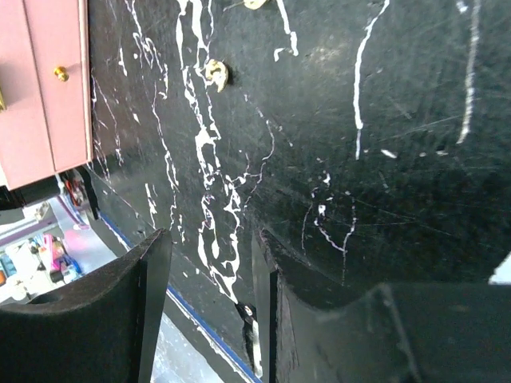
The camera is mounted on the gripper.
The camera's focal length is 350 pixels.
**What's the sideways correction so the jaws line up with the loose stud in m?**
0.004 meters right

**Is the gripper going to be short of the loose stud even after moving 0.1 meters in the direction it points?**
no

